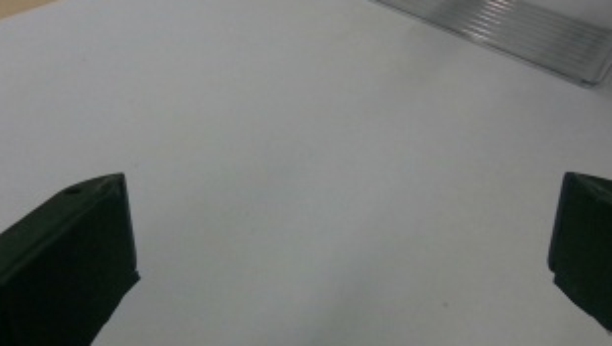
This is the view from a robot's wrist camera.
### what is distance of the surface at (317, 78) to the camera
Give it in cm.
28.7 cm

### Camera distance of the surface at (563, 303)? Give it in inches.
7.3 in

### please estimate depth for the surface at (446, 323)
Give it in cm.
17.8 cm

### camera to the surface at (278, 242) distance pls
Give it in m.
0.199 m

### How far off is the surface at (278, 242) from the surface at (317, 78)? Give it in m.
0.131 m

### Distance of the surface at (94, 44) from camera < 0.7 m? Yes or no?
yes

